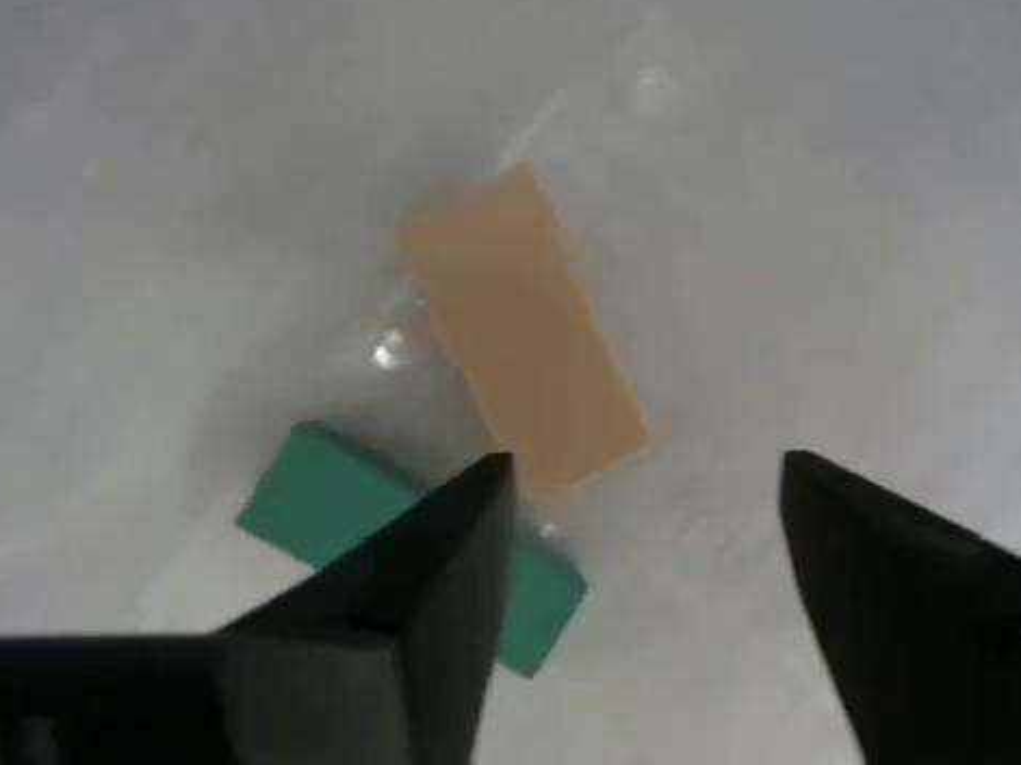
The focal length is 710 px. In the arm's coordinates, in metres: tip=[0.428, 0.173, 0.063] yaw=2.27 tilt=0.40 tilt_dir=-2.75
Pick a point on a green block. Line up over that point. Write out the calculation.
Green block: pixel (334, 493)
Going straight down, the gripper lands at: (628, 467)
Gap right in the image: about -0.060 m
Gap up in the image: about -0.006 m
Image right, in the arm's axes = (cos(yaw), sin(yaw)) = (cos(2.27), sin(2.27)) = (-0.644, 0.765)
Image up, in the arm's axes = (-sin(yaw), cos(yaw)) = (-0.765, -0.644)
Move = gap right * image right + gap up * image up = -0.060 * (-0.644, 0.765) + (-0.006) * (-0.765, -0.644) = (0.043, -0.042) m
New position = tip + move = (0.428, 0.173) + (0.043, -0.042) = (0.471, 0.131) m
Distance to move = sqrt(0.043^2 + (-0.042)^2) = 0.060 m
Lined up to begin with (within 0.02 m)? 0.060 >= 0.02, so no
